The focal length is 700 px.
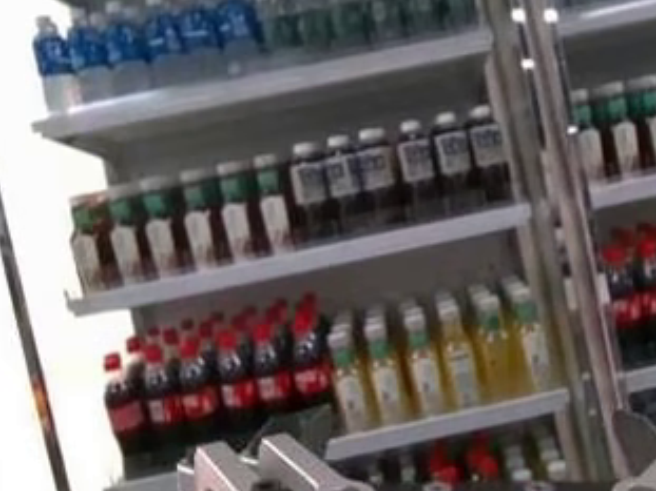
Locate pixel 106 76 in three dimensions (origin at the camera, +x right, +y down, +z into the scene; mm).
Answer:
(-418, -324, 1417)

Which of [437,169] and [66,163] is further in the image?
[66,163]

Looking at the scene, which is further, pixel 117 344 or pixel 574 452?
pixel 117 344

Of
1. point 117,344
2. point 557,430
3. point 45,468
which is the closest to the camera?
point 557,430

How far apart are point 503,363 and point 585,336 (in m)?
0.184

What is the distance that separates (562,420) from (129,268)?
92.8 centimetres

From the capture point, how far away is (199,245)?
136.9 cm

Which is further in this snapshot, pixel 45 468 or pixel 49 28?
pixel 45 468

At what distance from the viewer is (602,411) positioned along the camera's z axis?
3.847ft

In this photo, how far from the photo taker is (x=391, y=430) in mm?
1291

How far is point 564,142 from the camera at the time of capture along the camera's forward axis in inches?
45.60

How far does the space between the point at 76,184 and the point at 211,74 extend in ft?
2.142

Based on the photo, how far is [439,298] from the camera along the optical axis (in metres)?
1.423

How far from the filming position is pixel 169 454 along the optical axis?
136.6 centimetres

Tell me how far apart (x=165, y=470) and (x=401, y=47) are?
3.022 ft

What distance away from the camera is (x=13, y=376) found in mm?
2045

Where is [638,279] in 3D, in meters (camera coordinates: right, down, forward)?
(0.600, 0.066, 1.274)

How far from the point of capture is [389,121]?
1.614m

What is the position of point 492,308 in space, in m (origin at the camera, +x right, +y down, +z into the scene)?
(0.316, 0.121, 1.299)

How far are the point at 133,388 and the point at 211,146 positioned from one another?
23.43 inches

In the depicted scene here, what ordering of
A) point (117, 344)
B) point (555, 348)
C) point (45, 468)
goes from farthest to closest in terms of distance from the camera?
point (45, 468) → point (117, 344) → point (555, 348)

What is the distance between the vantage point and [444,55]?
129.9 cm

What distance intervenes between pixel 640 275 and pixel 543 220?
0.773 feet
